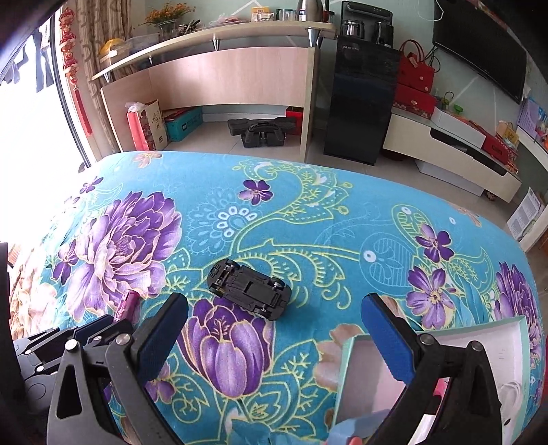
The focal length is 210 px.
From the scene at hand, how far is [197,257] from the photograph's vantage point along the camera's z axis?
0.208 meters

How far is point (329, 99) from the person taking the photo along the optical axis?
110.3cm

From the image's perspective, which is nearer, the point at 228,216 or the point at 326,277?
the point at 326,277

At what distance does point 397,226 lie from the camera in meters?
0.228

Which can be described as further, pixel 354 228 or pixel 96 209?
pixel 96 209

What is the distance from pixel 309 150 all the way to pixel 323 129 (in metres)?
0.288

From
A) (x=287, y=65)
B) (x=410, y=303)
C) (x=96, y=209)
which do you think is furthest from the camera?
(x=287, y=65)

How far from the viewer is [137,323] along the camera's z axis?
16.0 cm

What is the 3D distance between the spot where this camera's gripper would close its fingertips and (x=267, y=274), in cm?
7.0

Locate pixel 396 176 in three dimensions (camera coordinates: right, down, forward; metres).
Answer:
(0.716, -0.344, 1.036)

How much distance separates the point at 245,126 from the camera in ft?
3.504

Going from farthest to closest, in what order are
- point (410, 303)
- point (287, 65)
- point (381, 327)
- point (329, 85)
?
1. point (329, 85)
2. point (287, 65)
3. point (410, 303)
4. point (381, 327)

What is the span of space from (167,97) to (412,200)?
5.417 ft

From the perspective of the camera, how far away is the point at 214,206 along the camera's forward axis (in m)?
0.250

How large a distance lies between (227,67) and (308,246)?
4.319 feet

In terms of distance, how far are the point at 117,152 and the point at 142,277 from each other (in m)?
1.456

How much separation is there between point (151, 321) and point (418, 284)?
23.7cm

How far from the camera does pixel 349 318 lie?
0.557 ft

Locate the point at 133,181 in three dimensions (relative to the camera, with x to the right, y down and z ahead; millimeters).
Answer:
(-244, -94, 299)

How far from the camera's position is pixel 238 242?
0.718ft

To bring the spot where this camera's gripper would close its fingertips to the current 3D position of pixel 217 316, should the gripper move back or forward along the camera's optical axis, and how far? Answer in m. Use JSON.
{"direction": "forward", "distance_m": 0.044}

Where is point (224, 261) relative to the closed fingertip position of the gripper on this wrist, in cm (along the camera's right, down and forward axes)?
(-4.5, -1.3, 5.7)

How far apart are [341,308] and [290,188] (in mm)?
160

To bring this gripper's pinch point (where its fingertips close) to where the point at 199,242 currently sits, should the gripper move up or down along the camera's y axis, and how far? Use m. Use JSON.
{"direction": "up", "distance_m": 0.029}

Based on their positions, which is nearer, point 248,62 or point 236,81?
point 248,62

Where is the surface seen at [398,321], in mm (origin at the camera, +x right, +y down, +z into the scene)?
(57, 39, 77)

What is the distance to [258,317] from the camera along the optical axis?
17.5cm
